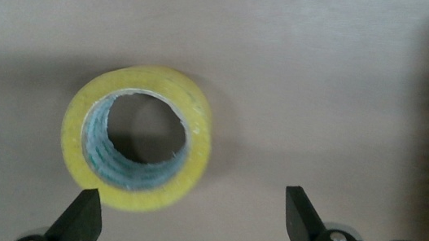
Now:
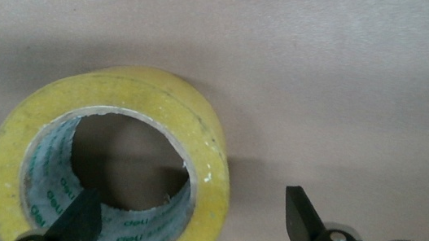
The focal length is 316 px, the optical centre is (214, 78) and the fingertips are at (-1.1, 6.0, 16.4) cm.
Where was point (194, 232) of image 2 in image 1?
[189, 166]
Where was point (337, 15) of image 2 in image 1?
[283, 24]
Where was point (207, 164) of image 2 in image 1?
[196, 122]
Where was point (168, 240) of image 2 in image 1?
[174, 174]
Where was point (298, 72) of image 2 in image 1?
[259, 64]
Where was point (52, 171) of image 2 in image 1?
[97, 135]
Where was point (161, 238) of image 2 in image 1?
[169, 174]
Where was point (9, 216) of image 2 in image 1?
[75, 160]
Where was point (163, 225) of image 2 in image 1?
[170, 166]
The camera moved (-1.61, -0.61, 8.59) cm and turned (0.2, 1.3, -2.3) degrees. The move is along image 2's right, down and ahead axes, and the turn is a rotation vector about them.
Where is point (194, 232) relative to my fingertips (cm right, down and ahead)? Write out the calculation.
Same point in image 1: (189, 166)
Lens distortion: small
With the camera's turn undone = (189, 166) rotated by (-0.2, -1.3, 2.3) degrees = (178, 166)
Shift in y = 166 - 232 = -66 px
Pixels from centre = 166 - 78 = 88 px
Depth = (focal length * move down - pixels from centre * move ahead) / shift = (316 * (-0.61) - 88 * 8.59) / (-66) = (-192.76 - 755.92) / (-66) = -948.68 / (-66) = 14.4 cm
Right of the camera = (x - centre x) * depth / focal length = (194 - 214) * 14.4 / 316 = -0.9 cm
Down from the camera = (y - centre y) * depth / focal length = (232 - 78) * 14.4 / 316 = 7.0 cm
Offset = (right, down, depth) - fingertips = (-0.9, 7.0, 14.4) - (-1.1, 6.0, 16.4) = (0.2, 1.0, -2.0) cm
Between the fingers? yes
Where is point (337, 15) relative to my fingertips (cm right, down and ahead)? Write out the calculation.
Same point in image 1: (283, 24)
Lens distortion: small
With the camera's turn undone = (283, 24) rotated by (-0.2, -1.3, 2.3) degrees = (278, 28)
Shift in x = 278 - 337 = -59 px
Pixels from centre = 278 - 214 = 64 px
Depth = (focal length * move right - pixels from centre * move ahead) / shift = (316 * (-1.61) - 64 * 8.59) / (-59) = (-508.76 - 549.76) / (-59) = -1058.52 / (-59) = 17.9 cm
Right of the camera = (x - centre x) * depth / focal length = (337 - 214) * 17.9 / 316 = 7.0 cm
Down from the camera = (y - centre y) * depth / focal length = (15 - 78) * 17.9 / 316 = -3.6 cm
Offset = (right, down, depth) - fingertips = (7.0, -3.6, 17.9) - (-1.1, 6.0, 16.4) = (8.1, -9.6, 1.5) cm
Between the fingers? no
